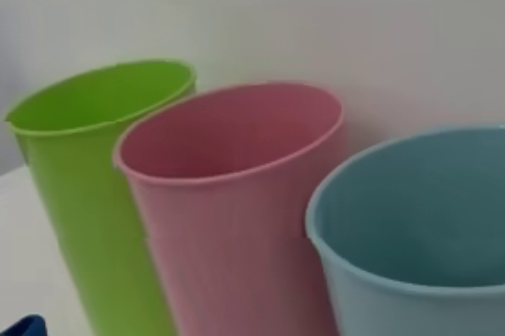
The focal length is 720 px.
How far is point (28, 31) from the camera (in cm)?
99.1
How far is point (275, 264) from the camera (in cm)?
46.1
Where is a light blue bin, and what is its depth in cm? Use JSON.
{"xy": [460, 300], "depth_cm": 29.3}
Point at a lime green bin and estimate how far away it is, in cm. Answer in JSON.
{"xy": [69, 140], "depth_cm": 54.9}
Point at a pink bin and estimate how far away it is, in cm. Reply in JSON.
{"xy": [220, 200], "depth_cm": 43.4}
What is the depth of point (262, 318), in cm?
47.7
